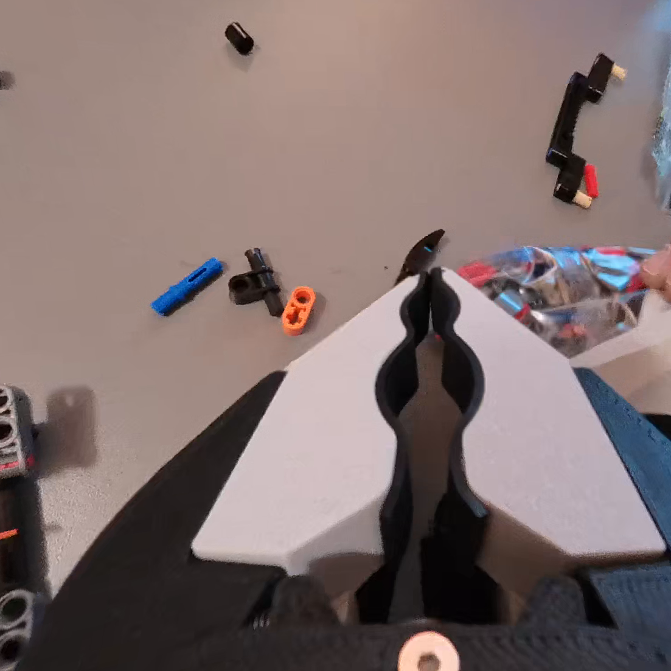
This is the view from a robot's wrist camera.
Input: Looking at this photo, is pixel (275, 493) or pixel (485, 330) farther from where the picture was taken? Format: JSON
Output: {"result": "pixel (485, 330)"}
Input: What depth does the camera see pixel (339, 358) at, in centimetres? Round it. Format: JSON
Output: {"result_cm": 10}
Input: Along the viewing direction, how far away is pixel (331, 308), in centimetres? Round it. Format: JSON
Output: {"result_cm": 17}
Input: Find the distance between pixel (16, 221) and the camera. Answer in centimetres. Round it. Format: JSON
Output: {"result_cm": 17}
